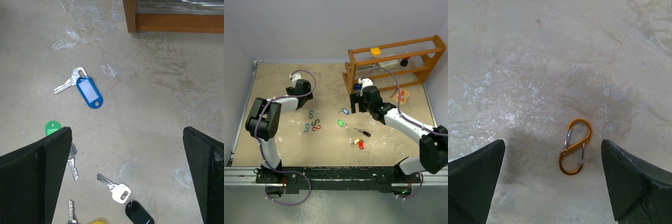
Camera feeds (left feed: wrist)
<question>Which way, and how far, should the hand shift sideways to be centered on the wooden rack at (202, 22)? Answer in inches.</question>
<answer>3.6 right</answer>
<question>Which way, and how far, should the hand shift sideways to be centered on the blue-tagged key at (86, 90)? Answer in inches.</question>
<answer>2.2 left</answer>
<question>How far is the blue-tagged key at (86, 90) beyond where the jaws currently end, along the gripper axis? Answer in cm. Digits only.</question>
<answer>10.2</answer>
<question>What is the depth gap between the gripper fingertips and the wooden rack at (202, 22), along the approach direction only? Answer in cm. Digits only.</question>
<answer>14.4</answer>
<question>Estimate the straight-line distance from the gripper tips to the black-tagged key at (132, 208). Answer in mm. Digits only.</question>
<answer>158</answer>
